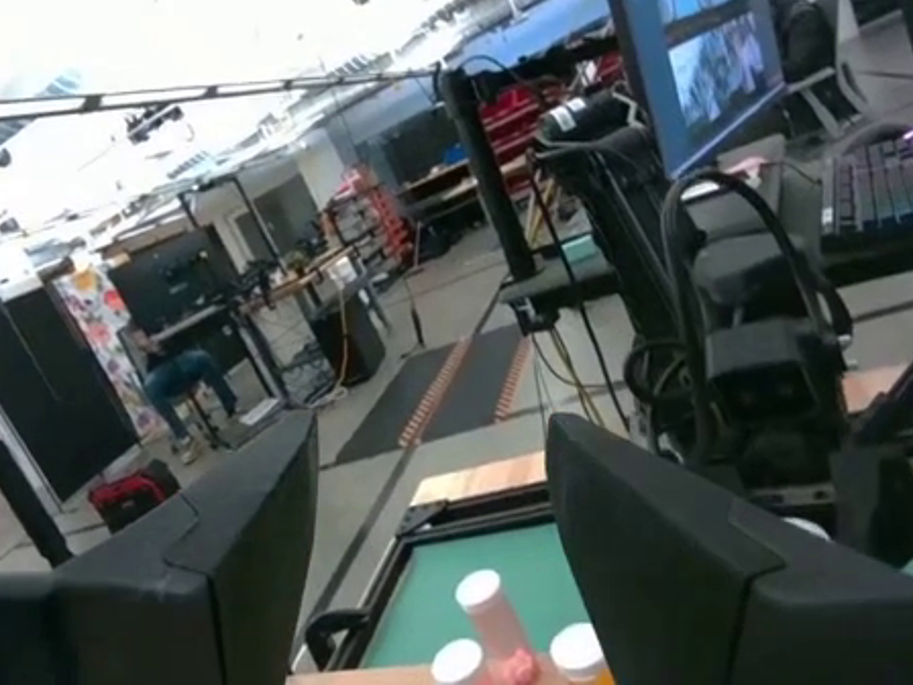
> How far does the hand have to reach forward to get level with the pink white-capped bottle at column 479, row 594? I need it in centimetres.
Projected onto the approach axis, the distance from the fingertips to the pink white-capped bottle at column 479, row 594 comes to 18.6 centimetres.
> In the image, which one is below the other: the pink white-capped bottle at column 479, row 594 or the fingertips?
The pink white-capped bottle at column 479, row 594 appears below the fingertips in the image.
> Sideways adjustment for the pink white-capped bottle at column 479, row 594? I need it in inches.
With respect to the gripper tips, the lateral displacement of the pink white-capped bottle at column 479, row 594 is 1.8 inches to the right.
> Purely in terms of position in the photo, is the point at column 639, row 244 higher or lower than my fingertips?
The point at column 639, row 244 is higher in the photo.
